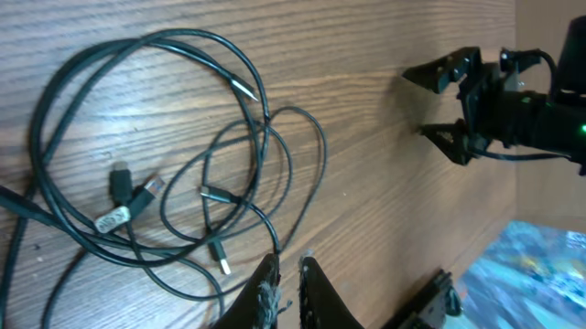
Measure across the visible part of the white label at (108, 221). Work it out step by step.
Actual size ≈ 2.4 cm
Opposite edges: (97, 228), (128, 211)
Size in pixels = √((128 − 97)² + (228 − 211)²) = 35 px
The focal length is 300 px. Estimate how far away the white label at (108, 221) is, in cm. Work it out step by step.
Depth = focal length × actual size ÷ size in pixels = 300 × 2.4 ÷ 35 = 20.6 cm
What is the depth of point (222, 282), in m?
0.271
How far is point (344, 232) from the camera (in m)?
0.368
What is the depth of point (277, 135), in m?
0.293
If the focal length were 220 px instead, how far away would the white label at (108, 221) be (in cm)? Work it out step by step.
Depth = focal length × actual size ÷ size in pixels = 220 × 2.4 ÷ 35 = 15.1 cm
